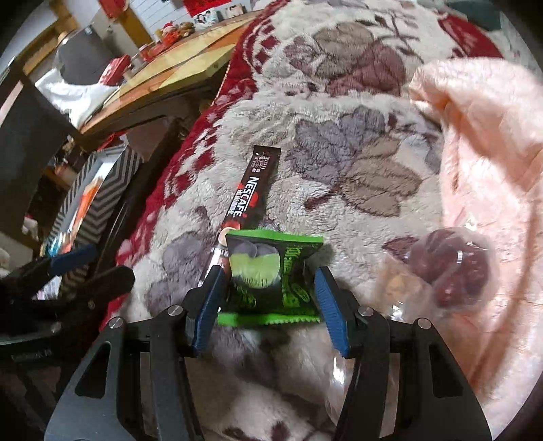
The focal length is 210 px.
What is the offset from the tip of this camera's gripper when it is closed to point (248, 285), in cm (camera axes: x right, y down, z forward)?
(-1.2, -0.2, -1.8)

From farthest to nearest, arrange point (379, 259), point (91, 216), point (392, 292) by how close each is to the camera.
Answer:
point (91, 216) > point (379, 259) > point (392, 292)

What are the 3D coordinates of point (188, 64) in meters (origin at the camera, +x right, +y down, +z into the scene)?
(-0.217, -0.425, 0.415)

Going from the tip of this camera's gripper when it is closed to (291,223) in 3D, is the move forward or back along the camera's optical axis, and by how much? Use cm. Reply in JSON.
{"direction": "forward", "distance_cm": 2.6}

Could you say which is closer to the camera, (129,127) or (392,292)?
(392,292)

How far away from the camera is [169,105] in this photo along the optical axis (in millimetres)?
472

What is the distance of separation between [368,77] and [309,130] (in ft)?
0.46

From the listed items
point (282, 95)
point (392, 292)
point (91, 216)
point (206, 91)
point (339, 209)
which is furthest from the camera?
point (206, 91)

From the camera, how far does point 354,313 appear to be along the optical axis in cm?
7.5

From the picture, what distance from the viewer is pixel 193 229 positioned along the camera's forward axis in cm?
17.8

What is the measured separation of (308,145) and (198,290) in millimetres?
155

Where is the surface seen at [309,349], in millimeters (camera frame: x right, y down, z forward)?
(25, 77, 109)

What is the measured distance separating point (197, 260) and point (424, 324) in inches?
6.21

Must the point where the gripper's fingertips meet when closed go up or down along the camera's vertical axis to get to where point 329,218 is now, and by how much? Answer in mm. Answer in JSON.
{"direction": "up", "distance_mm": 39}

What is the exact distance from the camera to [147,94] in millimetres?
423

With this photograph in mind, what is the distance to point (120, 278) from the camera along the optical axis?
0.341 feet

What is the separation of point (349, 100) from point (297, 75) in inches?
4.20

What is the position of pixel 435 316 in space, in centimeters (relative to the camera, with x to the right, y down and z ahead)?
(8.9, 5.0, 7.6)

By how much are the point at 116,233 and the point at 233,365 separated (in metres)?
0.22

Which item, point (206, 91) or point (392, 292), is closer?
point (392, 292)

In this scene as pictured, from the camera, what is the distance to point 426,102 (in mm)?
170

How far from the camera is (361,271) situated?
128 mm

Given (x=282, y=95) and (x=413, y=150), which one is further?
(x=282, y=95)

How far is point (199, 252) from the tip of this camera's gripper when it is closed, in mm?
69

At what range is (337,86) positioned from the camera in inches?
9.10

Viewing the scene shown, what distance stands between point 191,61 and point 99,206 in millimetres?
483

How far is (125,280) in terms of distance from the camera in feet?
0.35
